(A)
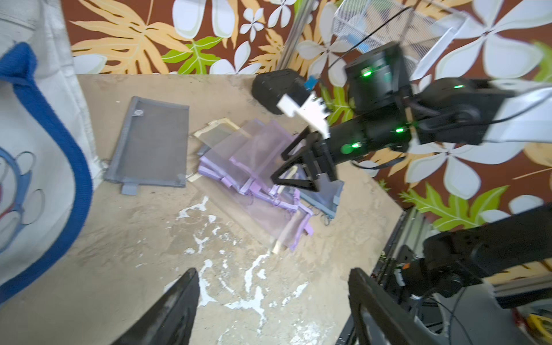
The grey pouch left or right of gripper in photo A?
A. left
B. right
A
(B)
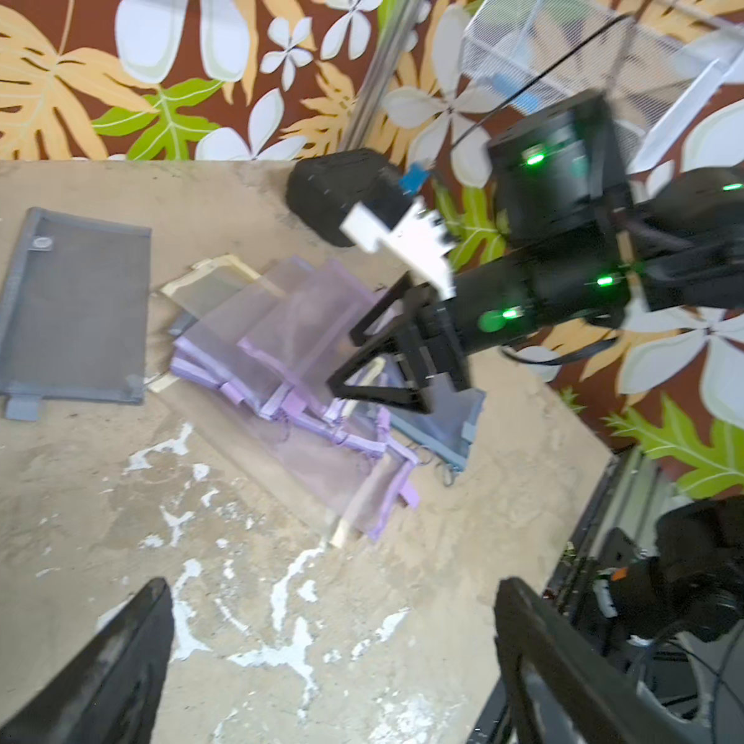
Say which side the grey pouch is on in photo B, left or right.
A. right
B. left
B
